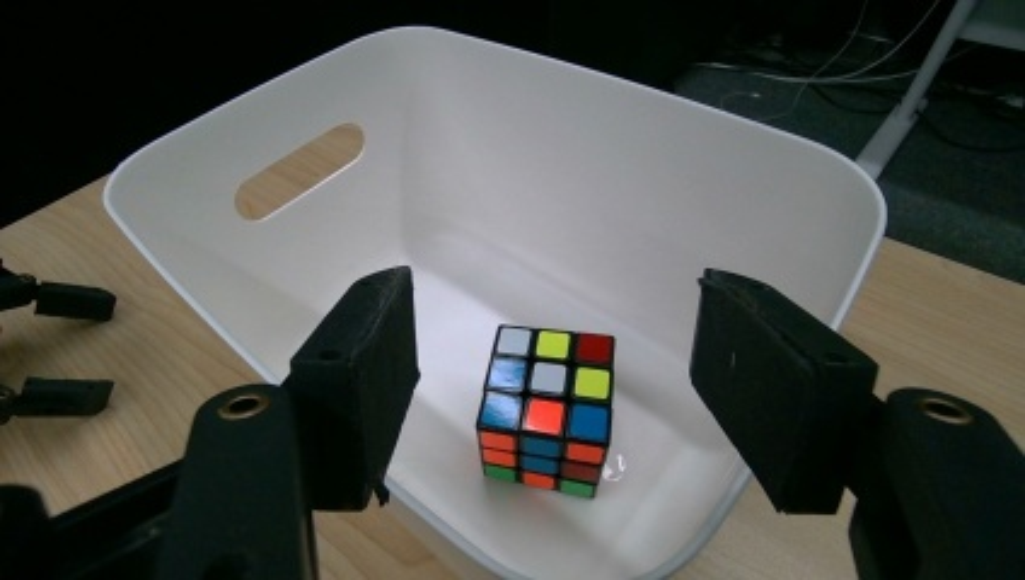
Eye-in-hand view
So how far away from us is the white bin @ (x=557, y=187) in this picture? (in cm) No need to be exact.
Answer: Depth: 29 cm.
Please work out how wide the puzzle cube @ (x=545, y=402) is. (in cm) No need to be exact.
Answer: Probably around 5 cm.
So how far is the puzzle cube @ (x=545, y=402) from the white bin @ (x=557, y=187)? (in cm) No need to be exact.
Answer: That's roughly 12 cm.
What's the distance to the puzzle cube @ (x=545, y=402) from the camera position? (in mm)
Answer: About 223 mm from the camera.
